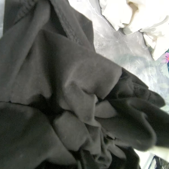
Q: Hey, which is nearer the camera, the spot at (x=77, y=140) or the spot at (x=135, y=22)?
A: The spot at (x=77, y=140)
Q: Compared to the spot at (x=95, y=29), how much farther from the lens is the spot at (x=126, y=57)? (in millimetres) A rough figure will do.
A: 77 millimetres
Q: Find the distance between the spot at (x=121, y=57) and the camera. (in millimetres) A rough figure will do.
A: 261 millimetres
